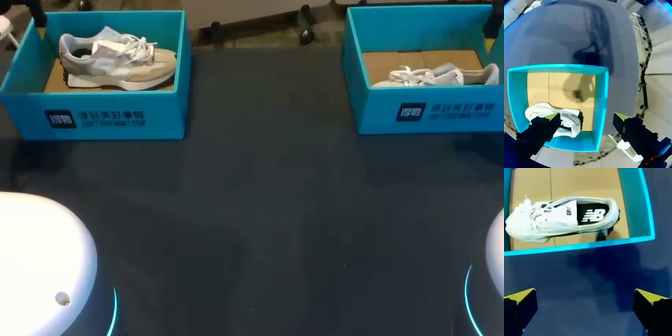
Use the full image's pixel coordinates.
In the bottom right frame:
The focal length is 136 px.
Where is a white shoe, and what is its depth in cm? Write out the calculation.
Pixel: (563, 217)
Endpoints: (561, 198), (562, 235)
Size in the image = √((562 − 561)² + (235 − 198)²) = 37 px
Physical size ≈ 7.9 cm
Depth = focal length × physical size / size in the image = 136 × 7.9 / 37 = 29.0 cm
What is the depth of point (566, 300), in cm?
37.0
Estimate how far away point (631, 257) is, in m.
0.37
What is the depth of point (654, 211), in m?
0.38
